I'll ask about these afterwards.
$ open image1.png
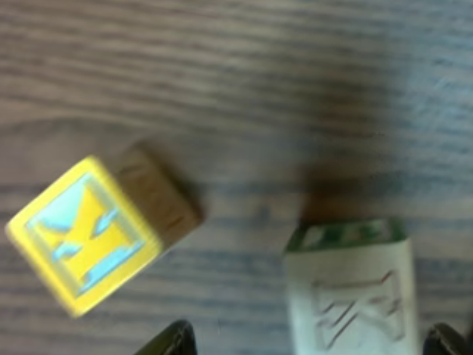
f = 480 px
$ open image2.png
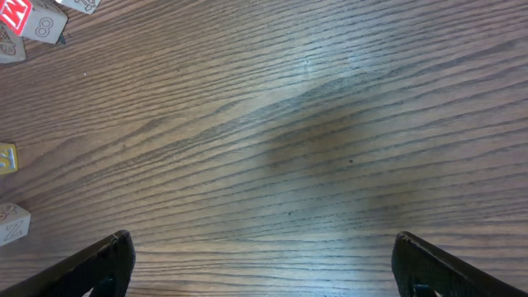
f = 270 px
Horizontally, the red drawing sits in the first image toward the right.
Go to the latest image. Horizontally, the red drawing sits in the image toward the left.
